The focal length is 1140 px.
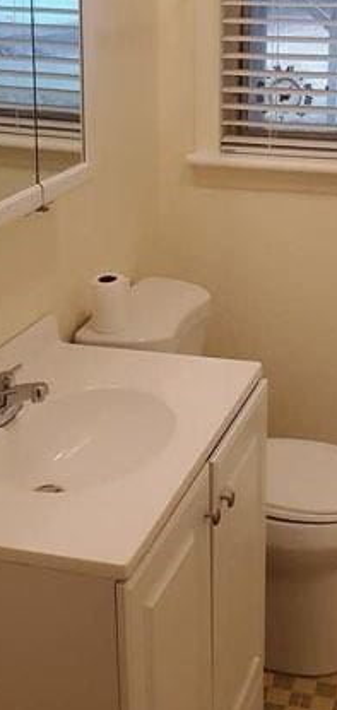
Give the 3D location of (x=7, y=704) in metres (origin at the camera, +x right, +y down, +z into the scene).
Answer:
(-0.23, 0.49, 1.68)

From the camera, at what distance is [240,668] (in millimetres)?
2266

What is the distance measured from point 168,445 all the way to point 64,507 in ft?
0.92

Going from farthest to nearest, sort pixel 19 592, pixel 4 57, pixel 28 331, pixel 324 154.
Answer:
pixel 324 154, pixel 28 331, pixel 4 57, pixel 19 592

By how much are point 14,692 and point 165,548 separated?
29cm

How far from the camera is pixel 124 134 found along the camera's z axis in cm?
271

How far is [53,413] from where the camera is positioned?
6.86ft

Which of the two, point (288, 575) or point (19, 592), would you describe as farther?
point (288, 575)

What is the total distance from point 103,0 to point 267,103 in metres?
0.59

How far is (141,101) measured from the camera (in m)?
2.80

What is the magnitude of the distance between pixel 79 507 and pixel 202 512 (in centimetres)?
29

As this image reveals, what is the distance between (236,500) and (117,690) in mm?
574

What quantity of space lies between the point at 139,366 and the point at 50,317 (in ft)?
0.81

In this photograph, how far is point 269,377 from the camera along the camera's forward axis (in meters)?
3.09

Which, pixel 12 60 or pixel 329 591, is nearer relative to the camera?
pixel 12 60

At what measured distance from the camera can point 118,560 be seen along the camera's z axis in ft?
5.06

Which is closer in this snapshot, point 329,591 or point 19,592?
point 19,592

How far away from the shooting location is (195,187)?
2972 millimetres

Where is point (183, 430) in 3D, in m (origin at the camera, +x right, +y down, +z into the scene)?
(0.03, 0.13, 1.95)

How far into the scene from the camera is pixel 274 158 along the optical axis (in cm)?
288

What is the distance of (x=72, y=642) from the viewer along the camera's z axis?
1597mm

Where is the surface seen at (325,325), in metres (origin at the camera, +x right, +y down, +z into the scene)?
(0.41, -0.08, 2.98)

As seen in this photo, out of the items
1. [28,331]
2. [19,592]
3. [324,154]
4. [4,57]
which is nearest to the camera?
[19,592]
